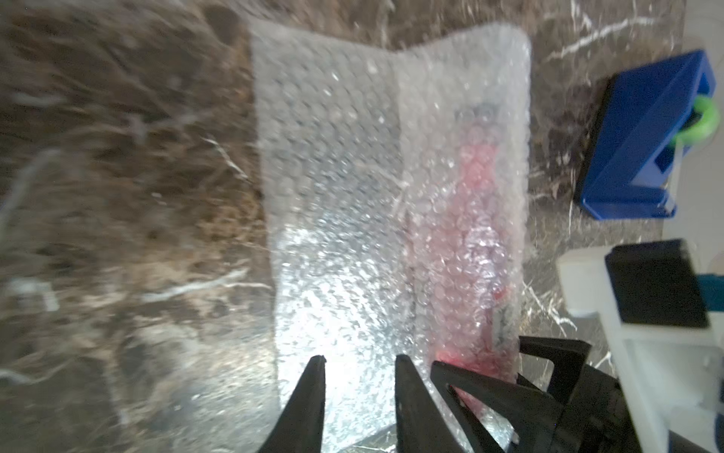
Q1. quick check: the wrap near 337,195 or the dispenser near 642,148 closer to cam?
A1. The wrap.

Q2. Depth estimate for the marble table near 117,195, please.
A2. 116 mm.

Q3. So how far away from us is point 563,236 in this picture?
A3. 291 mm.

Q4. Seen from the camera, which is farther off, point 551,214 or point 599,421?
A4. Point 551,214.

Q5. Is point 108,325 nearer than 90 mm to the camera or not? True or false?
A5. False.

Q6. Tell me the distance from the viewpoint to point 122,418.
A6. 126 mm.

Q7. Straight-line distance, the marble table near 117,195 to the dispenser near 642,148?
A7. 418 mm.

